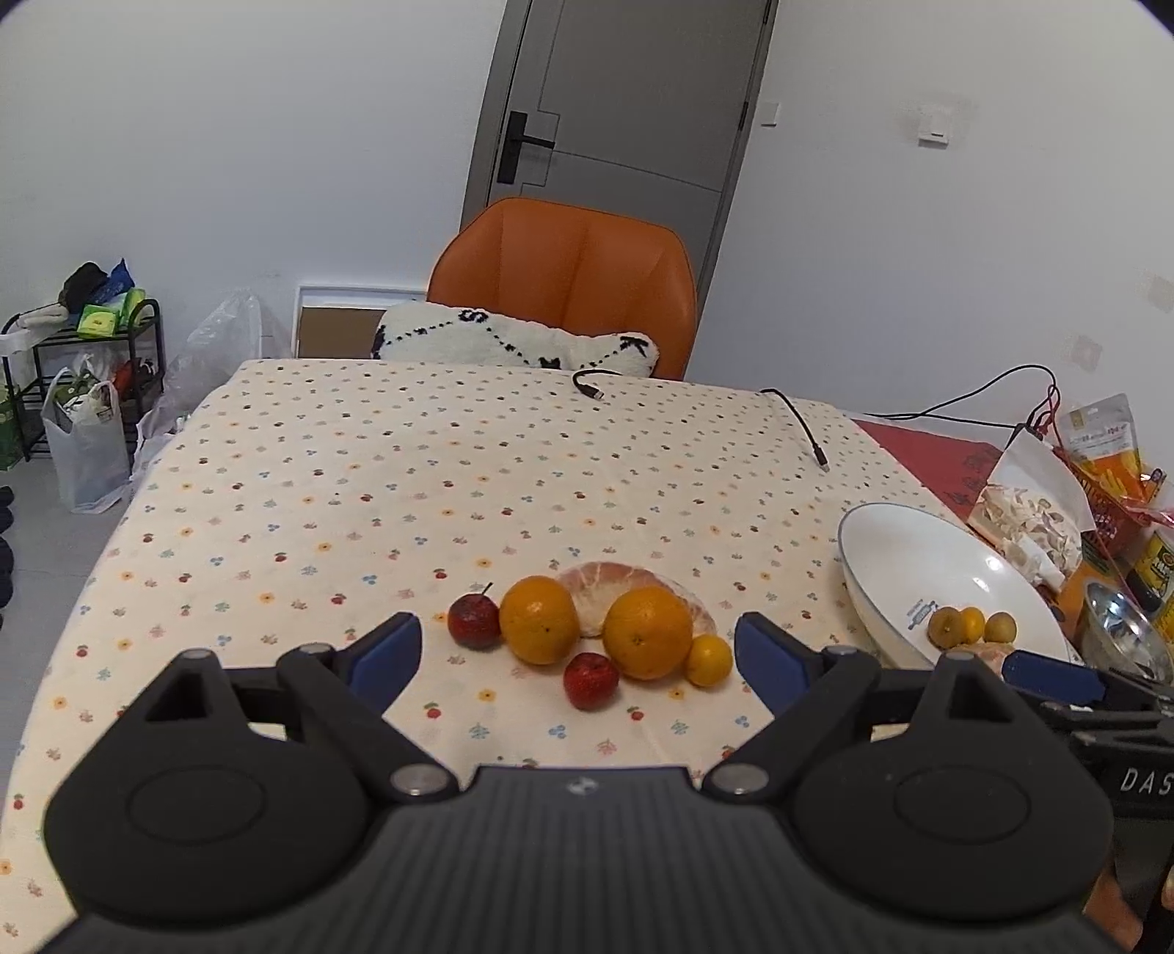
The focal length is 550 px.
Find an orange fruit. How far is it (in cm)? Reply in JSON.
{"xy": [650, 621], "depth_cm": 23.2}
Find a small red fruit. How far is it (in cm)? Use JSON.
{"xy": [588, 677], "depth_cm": 22.2}
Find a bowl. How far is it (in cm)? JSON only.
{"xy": [907, 561], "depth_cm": 36.2}
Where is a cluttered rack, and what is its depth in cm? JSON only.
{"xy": [140, 379], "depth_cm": 128.4}
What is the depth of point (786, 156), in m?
1.371
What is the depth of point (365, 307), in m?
1.489
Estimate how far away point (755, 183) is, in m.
1.538
